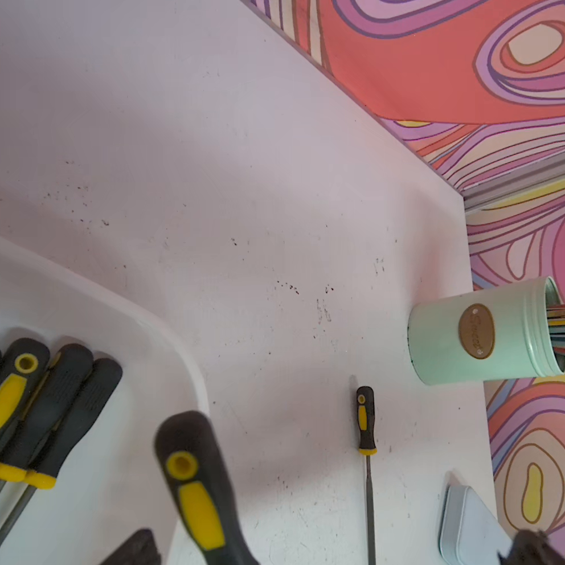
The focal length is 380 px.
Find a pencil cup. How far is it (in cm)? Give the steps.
Pixel: (479, 335)
Edge pixels: (408, 341), (547, 326)
Size in pixels = √((547 − 408)² + (341 − 326)²) = 140 px
Physical size ≈ 15.3 cm
Distance from the camera = focal length × physical size / size in pixels = 380 × 15.3 / 140 = 41.5 cm
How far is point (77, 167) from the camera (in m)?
0.217
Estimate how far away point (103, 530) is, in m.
0.200
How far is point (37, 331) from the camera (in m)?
0.188
